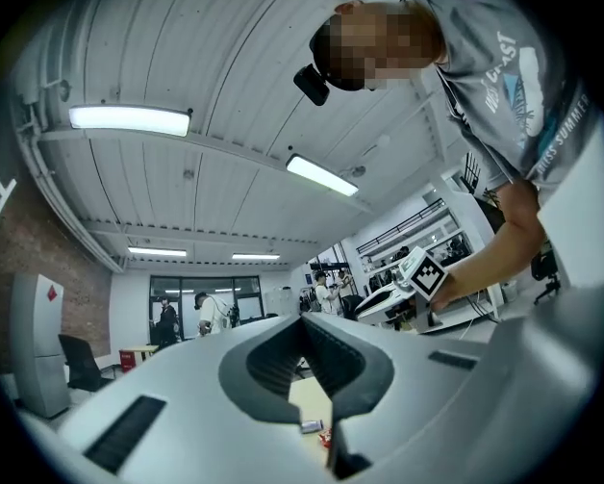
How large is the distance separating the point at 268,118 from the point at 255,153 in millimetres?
444

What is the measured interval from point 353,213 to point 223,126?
322.0 centimetres

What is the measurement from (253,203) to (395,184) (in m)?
3.04

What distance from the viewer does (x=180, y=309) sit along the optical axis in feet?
11.05

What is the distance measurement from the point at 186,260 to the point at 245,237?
2.31 metres

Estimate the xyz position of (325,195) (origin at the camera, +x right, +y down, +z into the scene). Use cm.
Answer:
(45.8, -89.9, 272.5)

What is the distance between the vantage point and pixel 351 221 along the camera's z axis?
12.975ft

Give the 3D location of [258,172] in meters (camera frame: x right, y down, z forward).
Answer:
(-0.624, -0.996, 1.915)

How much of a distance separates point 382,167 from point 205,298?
141.02 inches

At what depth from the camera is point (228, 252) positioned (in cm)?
394.2

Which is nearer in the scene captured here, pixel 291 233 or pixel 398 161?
pixel 398 161

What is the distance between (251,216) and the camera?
2.79 m

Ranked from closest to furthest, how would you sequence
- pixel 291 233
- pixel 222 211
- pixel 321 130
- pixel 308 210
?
pixel 321 130 < pixel 222 211 < pixel 308 210 < pixel 291 233

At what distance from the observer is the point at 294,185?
2312 millimetres

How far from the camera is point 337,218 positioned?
3.65m

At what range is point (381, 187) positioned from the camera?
110.59 inches

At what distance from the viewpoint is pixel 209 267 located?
4.34m

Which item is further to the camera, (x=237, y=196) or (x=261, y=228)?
(x=261, y=228)

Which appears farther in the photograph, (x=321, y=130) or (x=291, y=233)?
(x=291, y=233)

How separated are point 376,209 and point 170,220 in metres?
4.70

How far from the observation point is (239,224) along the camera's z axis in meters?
2.90

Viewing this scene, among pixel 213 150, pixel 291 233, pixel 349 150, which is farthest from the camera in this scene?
pixel 291 233

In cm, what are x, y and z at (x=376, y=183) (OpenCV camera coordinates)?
(153.1, -120.9, 268.0)
